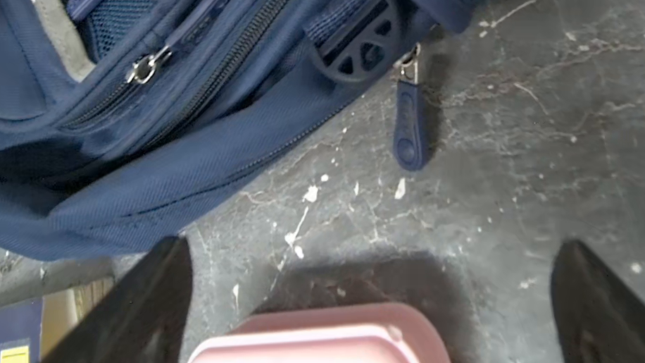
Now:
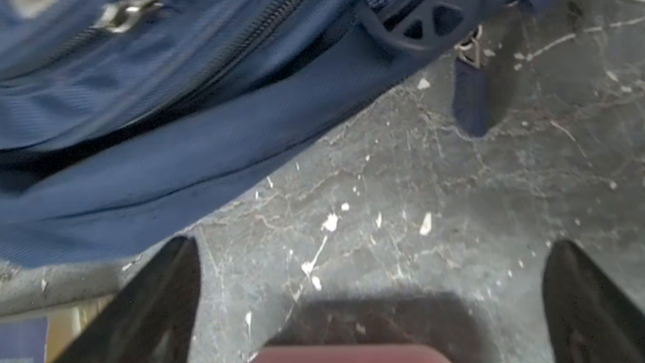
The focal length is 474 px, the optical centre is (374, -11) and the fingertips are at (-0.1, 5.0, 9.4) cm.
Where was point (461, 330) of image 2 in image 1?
[435, 286]
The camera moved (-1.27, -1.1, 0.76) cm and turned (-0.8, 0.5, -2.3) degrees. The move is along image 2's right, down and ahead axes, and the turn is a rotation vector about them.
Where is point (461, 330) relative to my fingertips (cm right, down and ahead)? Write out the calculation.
Match in image 1: (435, 286)
Lens distortion: small
With the camera's turn undone = (435, 286) rotated by (0.8, -0.5, 2.3) degrees = (419, 279)
Parallax in y = 279 - 330 = -51 px
Pixels from centre = 279 - (-11) = 290 px
Depth = (focal length * move down - pixels from centre * move ahead) / parallax = (474 * (-1.1) - 290 * 0.76) / (-51) = (-521.4 - 220.4) / (-51) = -741.8 / (-51) = 14.5 cm
Right of the camera ~ 2.7 cm
Down from the camera ~ 9.8 cm
From the fingertips = (right, down, depth) - fingertips = (2.7, 9.8, 14.5) - (-0.1, 5.0, 9.4) = (2.8, 4.8, 5.1) cm
Would the fingertips close on that exact spot? no
